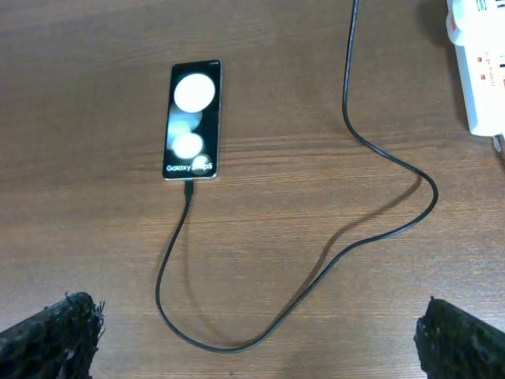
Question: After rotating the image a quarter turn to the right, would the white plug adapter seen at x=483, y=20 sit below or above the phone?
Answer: below

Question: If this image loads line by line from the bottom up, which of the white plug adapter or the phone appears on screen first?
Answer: the phone

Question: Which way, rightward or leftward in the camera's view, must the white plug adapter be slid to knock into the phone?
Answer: leftward

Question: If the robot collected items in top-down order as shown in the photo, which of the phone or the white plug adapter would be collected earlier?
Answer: the white plug adapter

